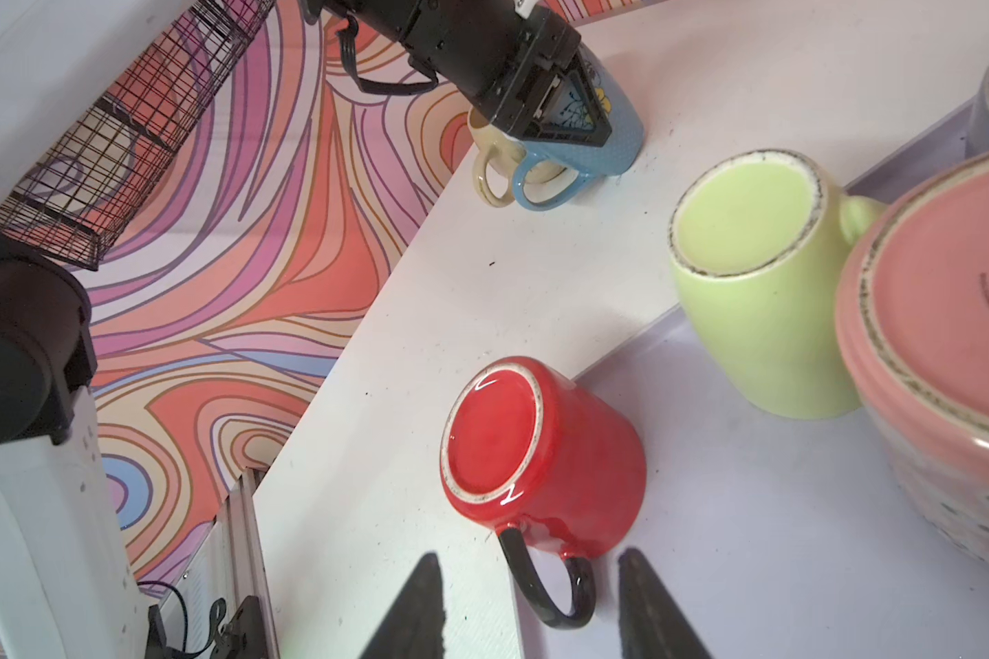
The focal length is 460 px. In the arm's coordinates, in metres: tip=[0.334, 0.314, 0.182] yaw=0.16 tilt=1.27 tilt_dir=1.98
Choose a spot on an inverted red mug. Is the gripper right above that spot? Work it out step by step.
Inverted red mug: at (552, 451)
Going straight down, the gripper lands at: (762, 653)
Gap right in the image ≈ -0.046 m
Gap up in the image ≈ 0.069 m
Image right, in the arm's axes = (cos(yaw), sin(yaw)) = (cos(0.16), sin(0.16)) = (0.987, 0.159)
Image up, in the arm's axes = (-sin(yaw), cos(yaw)) = (-0.159, 0.987)
Move = gap right × image right + gap up × image up = -0.046 × (0.987, 0.159) + 0.069 × (-0.159, 0.987) = (-0.056, 0.061) m
Goal = tip + move = (0.334, 0.314) + (-0.056, 0.061) = (0.278, 0.375) m
Length of the move = √((-0.056)² + 0.061²) = 0.083 m
Lined up (within 0.02 m)? 0.083 ≥ 0.02, so no
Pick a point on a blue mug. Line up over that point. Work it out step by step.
Blue mug: at (622, 139)
Going straight down, the gripper lands at: (762, 653)
Gap right in the image ≈ 0.011 m, ignoring height (the point only appears left of the landing spot because of the viewpoint)
Gap up in the image ≈ 0.313 m
Image right, in the arm's axes = (cos(yaw), sin(yaw)) = (cos(0.16), sin(0.16)) = (0.987, 0.159)
Image up, in the arm's axes = (-sin(yaw), cos(yaw)) = (-0.159, 0.987)
Move = gap right × image right + gap up × image up = 0.011 × (0.987, 0.159) + 0.313 × (-0.159, 0.987) = (-0.039, 0.311) m
Goal = tip + move = (0.334, 0.314) + (-0.039, 0.311) = (0.295, 0.625) m
Length of the move = √((-0.039)² + 0.311²) = 0.313 m
Lined up before moving (within 0.02 m)? 0.313 ≥ 0.02, so no
